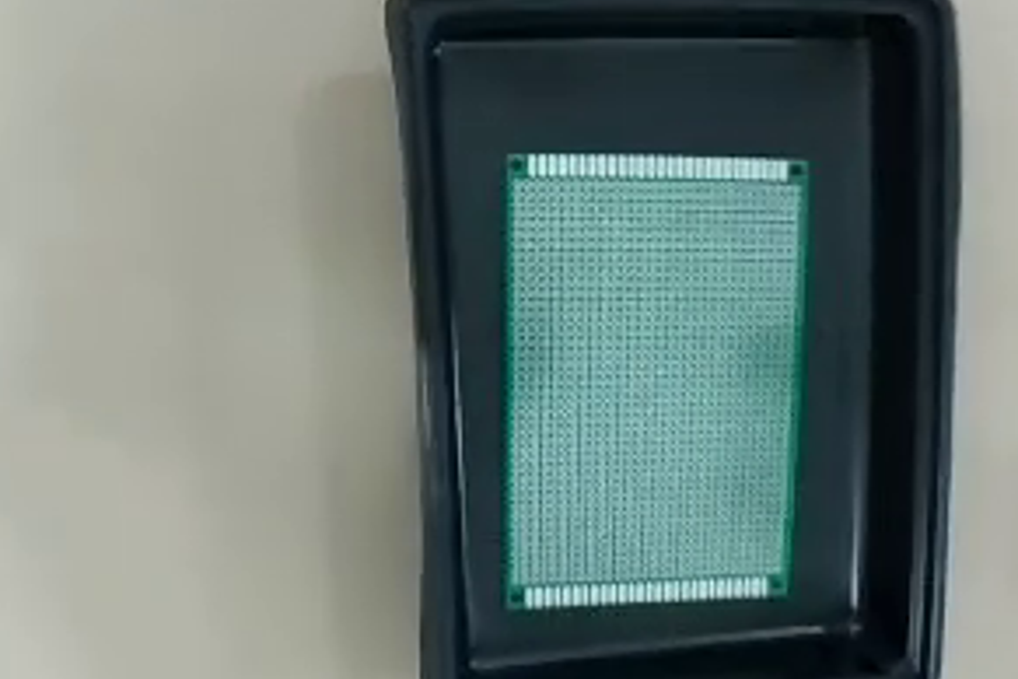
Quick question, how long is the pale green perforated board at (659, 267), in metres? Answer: Probably 0.121 metres.
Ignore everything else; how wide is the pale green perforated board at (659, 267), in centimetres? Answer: 7.9 centimetres
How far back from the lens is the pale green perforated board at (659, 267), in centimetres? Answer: Maybe 32.1 centimetres.
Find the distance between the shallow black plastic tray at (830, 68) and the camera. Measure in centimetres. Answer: The depth is 31.2 centimetres.
